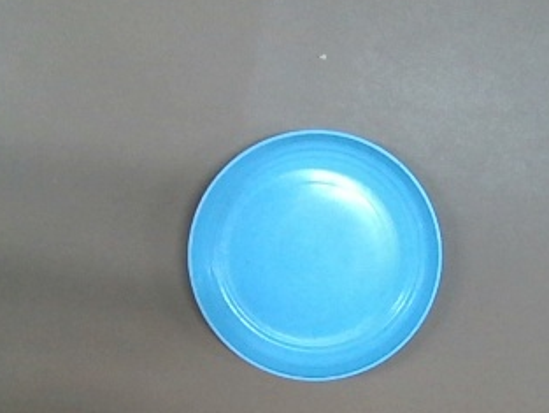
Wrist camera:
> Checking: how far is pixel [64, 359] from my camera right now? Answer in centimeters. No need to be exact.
Around 57cm
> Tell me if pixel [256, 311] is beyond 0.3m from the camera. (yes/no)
Yes
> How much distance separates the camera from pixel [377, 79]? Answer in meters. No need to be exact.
Around 0.53m
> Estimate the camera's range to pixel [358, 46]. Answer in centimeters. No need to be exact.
Around 53cm
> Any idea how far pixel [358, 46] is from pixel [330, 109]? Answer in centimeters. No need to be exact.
Around 5cm
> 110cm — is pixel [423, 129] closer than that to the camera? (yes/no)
Yes
